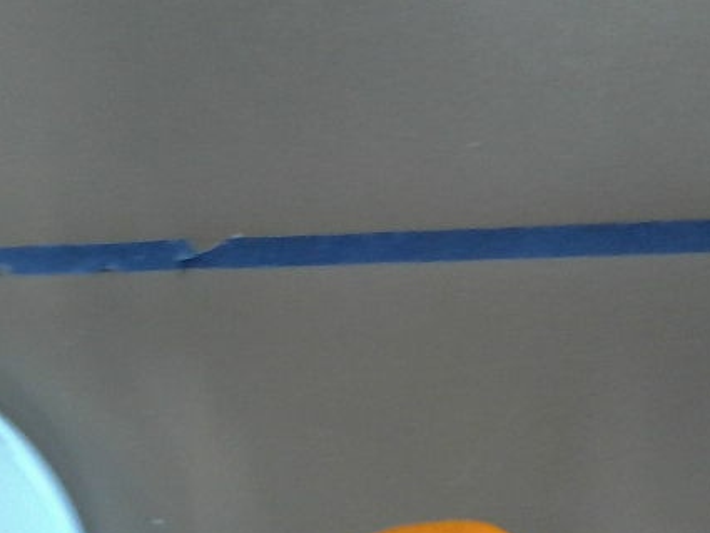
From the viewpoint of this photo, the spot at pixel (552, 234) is 9.3 in away.
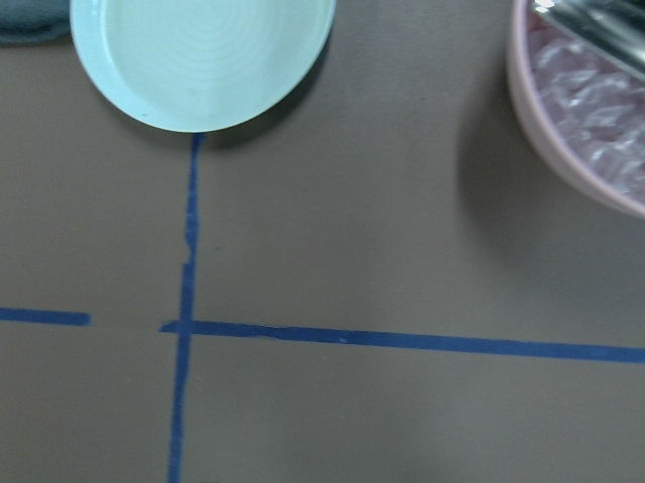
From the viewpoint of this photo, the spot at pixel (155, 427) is 13.2 in away.
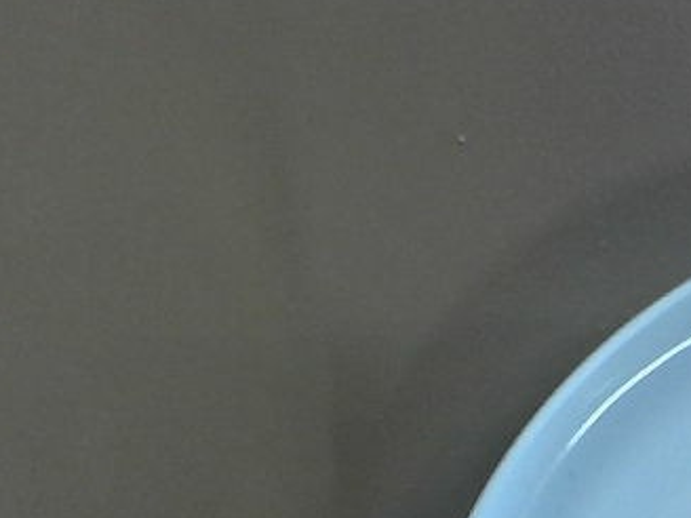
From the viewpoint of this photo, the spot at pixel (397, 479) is 6.9 in away.
